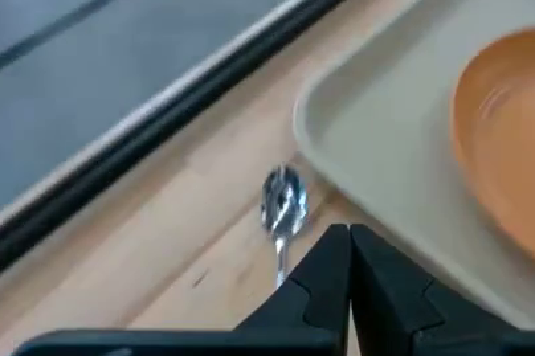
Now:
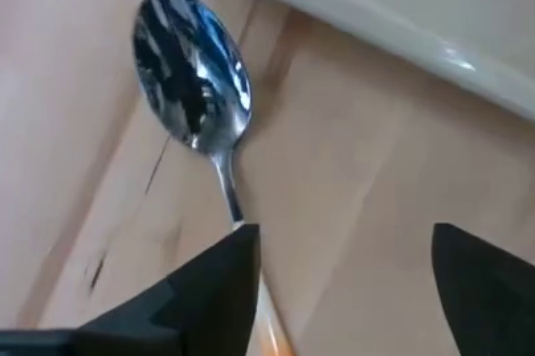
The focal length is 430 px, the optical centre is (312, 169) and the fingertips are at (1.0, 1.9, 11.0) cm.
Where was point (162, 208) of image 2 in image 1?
[243, 258]
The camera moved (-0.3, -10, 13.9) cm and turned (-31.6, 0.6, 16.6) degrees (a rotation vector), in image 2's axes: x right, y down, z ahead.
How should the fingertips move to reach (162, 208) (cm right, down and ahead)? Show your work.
Match in image 1: (243, 258)
Lens distortion: small
With the camera's turn undone = (243, 258) rotated by (31.6, -0.6, -16.6) degrees = (230, 35)
Parallax in y = 35 - 208 = -173 px
Pixels from centre = 35 - 169 = -134 px
Depth = (focal length * move down - pixels from centre * move ahead) / parallax = (430 * (-10) - (-134) * 13.9) / (-173) = (-4300 - (-1862.6)) / (-173) = -2437.4 / (-173) = 14.1 cm
Right of the camera = (x - centre x) * depth / focal length = (162 - 312) * 14.1 / 430 = -4.9 cm
Down from the camera = (y - centre y) * depth / focal length = (208 - 169) * 14.1 / 430 = 1.3 cm
Offset = (right, down, depth) - fingertips = (-4.9, 1.3, 14.1) - (1.0, 1.9, 11.0) = (-5.9, -0.6, 3.1) cm
Would the fingertips close on that exact spot? no
